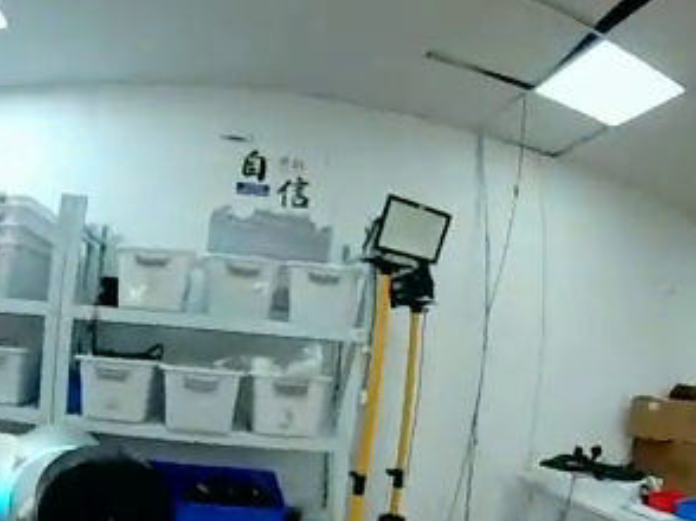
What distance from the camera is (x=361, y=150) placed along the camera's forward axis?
8.732 feet

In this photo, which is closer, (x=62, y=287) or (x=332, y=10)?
(x=62, y=287)

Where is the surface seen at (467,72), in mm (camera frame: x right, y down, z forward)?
(621, -930, 2303)

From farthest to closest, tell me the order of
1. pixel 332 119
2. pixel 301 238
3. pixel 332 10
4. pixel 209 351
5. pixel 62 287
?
pixel 332 119
pixel 301 238
pixel 209 351
pixel 332 10
pixel 62 287

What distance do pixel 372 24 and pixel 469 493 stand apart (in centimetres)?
232.6

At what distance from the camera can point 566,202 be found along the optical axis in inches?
119.30

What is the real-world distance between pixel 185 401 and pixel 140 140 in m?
1.42

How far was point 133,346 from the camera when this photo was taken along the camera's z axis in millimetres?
2074

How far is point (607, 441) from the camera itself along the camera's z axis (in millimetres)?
2826

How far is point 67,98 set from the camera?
2.29m

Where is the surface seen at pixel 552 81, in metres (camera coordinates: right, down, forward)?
(1.055, -0.913, 2.251)

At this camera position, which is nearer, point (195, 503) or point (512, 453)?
point (195, 503)

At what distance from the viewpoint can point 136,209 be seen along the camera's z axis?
7.473 ft

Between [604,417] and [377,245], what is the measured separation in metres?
2.19

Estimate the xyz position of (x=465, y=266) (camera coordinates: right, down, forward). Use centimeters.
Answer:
(64.2, 1.4, 269.1)

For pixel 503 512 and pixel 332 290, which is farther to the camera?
pixel 503 512

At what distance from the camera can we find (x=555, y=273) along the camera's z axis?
289.2 centimetres

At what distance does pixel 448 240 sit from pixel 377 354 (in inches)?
43.47

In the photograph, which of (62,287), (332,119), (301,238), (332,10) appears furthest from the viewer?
(332,119)

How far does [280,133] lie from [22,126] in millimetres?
1382

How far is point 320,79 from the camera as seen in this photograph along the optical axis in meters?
2.47

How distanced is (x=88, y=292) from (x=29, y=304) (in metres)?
0.33

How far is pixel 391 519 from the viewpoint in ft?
6.21
